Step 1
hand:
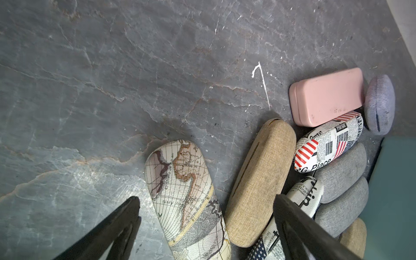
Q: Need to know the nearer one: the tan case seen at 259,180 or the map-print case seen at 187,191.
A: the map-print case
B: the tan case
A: A
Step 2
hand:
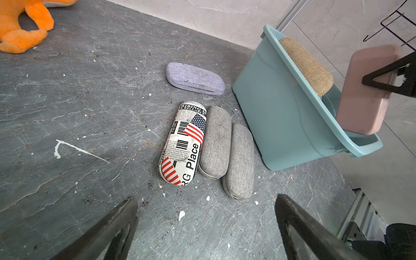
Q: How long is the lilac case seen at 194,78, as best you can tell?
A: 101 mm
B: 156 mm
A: B
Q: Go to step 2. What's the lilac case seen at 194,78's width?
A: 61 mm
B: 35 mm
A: A
